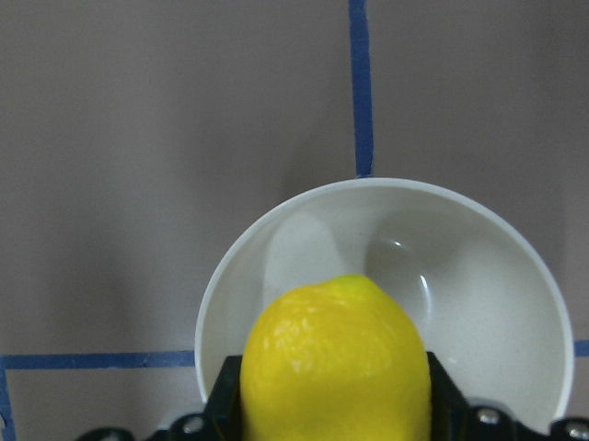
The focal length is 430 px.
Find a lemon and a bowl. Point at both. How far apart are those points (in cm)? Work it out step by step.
Lemon: pixel (336, 369), depth ≈ 13.2 cm
Bowl: pixel (479, 294), depth ≈ 23.1 cm
Difference across the image ≈ 8.7 cm
Depth difference = 23.1 - 13.2 = 9.9 cm
Total distance = √(difference across the image² + depth difference²) = √(8.7² + 9.9²) = 13.2 cm
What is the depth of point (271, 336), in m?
0.14
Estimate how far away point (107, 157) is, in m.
0.25
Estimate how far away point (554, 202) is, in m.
0.23
